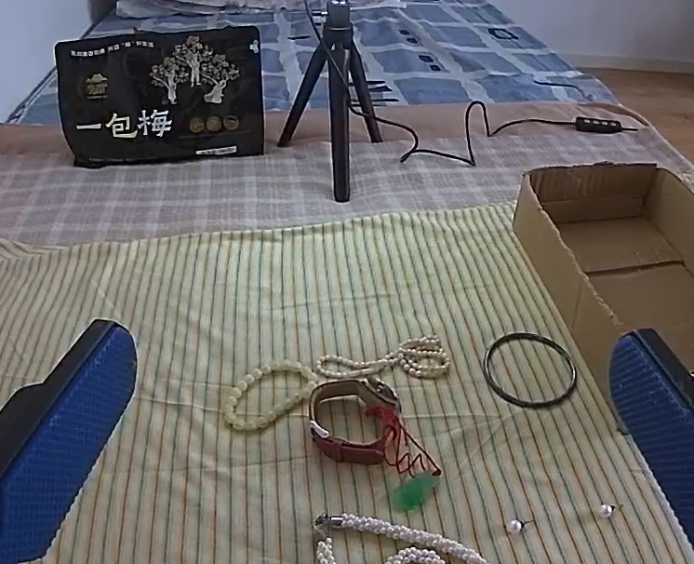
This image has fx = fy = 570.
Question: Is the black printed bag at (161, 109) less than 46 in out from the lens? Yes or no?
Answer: yes

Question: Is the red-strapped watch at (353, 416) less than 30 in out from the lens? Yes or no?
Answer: yes

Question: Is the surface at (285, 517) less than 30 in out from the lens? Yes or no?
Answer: yes

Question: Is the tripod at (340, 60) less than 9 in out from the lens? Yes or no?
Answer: no

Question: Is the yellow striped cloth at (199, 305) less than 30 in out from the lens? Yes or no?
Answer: yes

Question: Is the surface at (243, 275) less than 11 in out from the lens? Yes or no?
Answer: no

